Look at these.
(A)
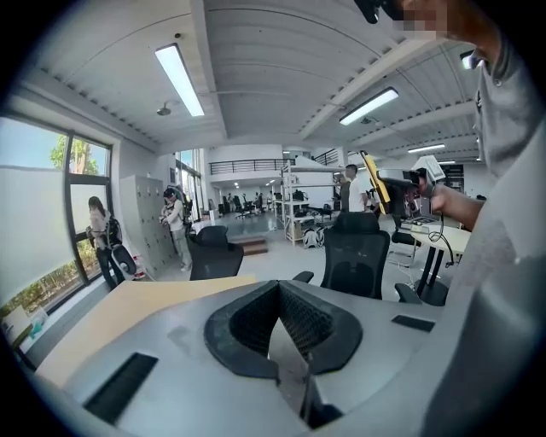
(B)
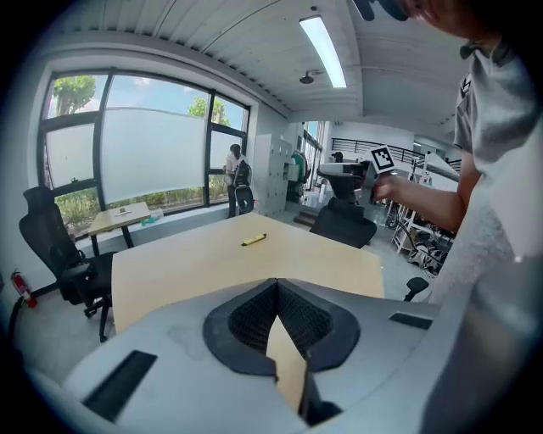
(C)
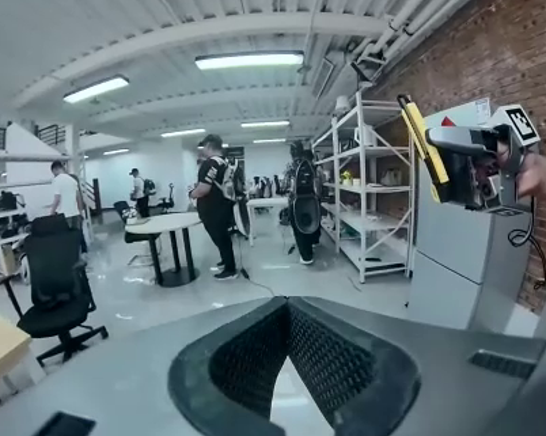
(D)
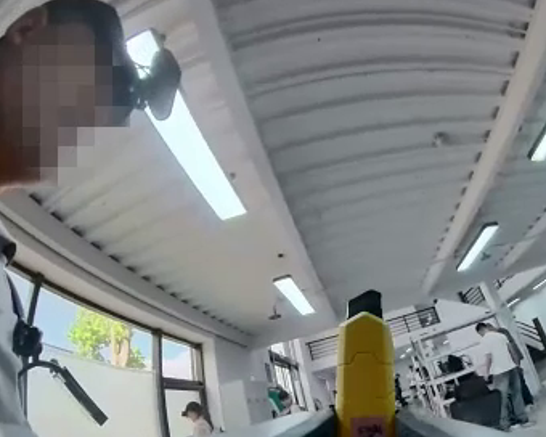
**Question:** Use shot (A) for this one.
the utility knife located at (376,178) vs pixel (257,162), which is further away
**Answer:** Pixel (257,162).

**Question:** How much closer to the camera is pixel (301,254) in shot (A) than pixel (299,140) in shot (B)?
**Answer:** 1.0 m.

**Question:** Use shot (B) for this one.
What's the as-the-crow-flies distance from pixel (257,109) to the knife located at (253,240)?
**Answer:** 2.9 m.

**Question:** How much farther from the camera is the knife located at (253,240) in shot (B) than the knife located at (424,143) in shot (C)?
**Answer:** 0.4 m.

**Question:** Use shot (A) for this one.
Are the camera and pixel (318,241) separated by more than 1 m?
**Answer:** Yes.

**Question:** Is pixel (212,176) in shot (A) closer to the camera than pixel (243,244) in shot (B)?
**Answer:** No.

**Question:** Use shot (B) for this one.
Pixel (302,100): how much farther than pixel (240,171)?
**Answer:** 0.5 m.

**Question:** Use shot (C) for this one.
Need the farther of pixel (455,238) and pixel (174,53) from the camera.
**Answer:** Pixel (174,53).

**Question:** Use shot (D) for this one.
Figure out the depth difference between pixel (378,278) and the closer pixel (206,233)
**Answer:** 1.1 m.

